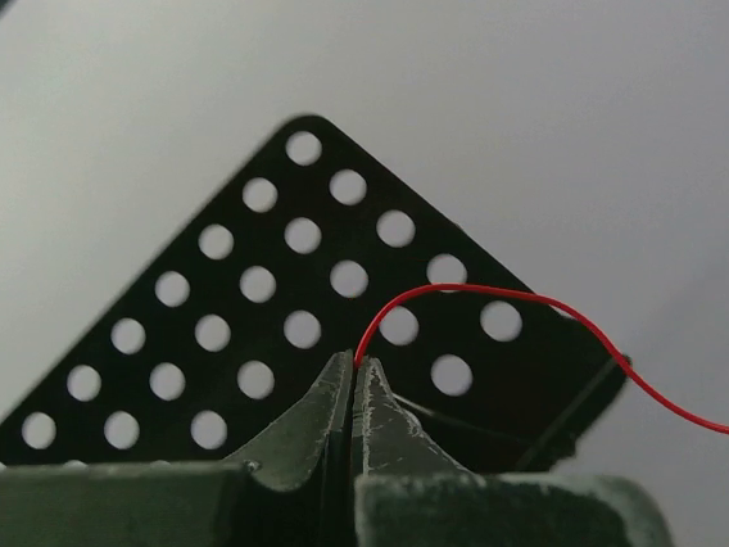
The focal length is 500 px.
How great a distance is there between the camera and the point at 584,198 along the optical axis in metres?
0.503

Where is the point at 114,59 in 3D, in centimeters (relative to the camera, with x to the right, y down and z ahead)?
(-29.7, -25.5, 60.8)

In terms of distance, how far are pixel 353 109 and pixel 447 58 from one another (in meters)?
0.116

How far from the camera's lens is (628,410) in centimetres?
47.9

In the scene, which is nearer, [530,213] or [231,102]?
[530,213]

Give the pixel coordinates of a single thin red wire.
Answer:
[507, 292]

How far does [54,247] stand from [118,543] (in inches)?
25.92

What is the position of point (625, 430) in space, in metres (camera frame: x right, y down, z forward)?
(0.257, 0.155, 0.476)

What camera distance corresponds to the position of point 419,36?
1.819 feet

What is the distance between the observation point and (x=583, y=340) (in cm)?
27.8

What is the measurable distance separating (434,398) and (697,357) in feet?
1.101

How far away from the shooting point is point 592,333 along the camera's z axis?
10.96 inches

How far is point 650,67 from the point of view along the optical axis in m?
0.508

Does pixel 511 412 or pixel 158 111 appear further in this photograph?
pixel 158 111

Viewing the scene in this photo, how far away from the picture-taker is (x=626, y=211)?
494 mm

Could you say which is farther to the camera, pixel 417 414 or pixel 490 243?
pixel 490 243

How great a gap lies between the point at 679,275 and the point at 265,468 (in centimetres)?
52.4

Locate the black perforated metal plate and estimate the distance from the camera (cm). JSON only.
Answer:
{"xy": [280, 308], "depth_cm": 32.2}

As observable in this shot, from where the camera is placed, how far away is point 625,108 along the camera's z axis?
0.507 meters
